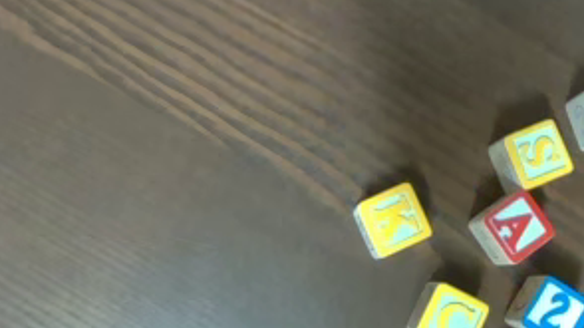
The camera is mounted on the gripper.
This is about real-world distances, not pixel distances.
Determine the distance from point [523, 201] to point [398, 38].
4.6 inches
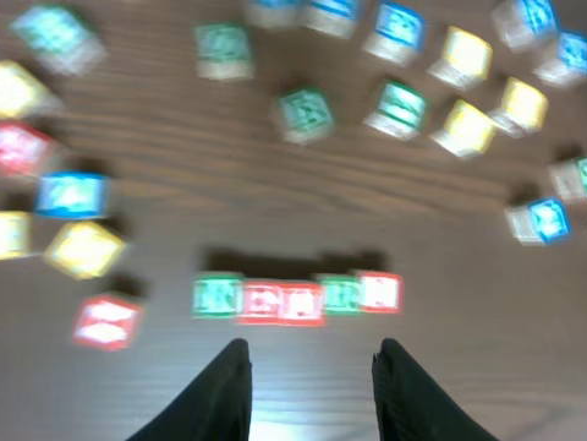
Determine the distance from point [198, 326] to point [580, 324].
13.8 inches
